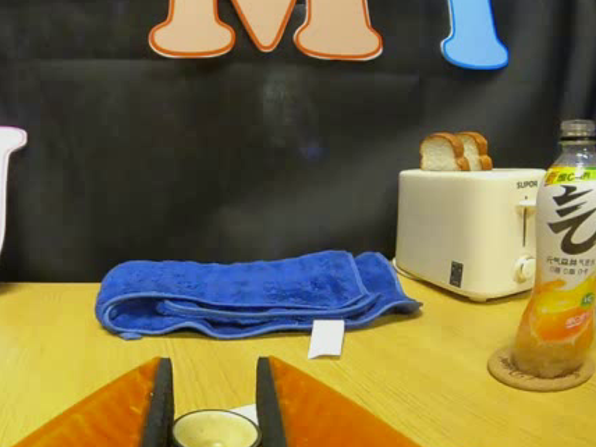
greater camera distance (the surface at 220,84, the surface at 119,273): surface at 220,84
estimated depth of the surface at 483,18 (cm): 76
the surface at 442,208 depth estimate (cm): 60
